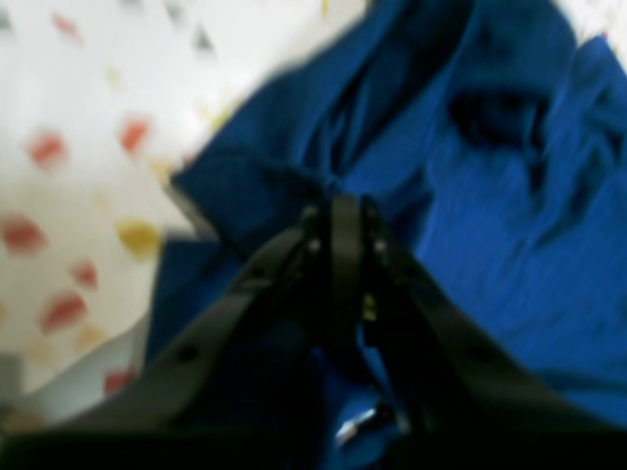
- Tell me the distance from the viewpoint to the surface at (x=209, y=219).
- about 0.127 meters
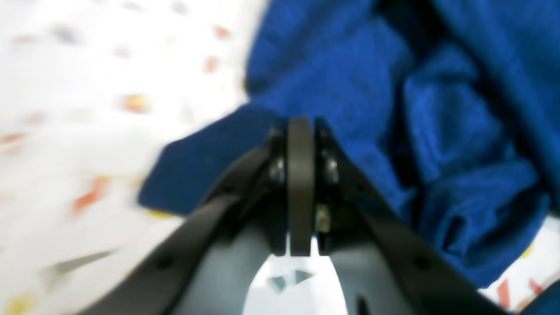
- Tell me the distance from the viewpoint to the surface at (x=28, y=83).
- about 0.144 meters
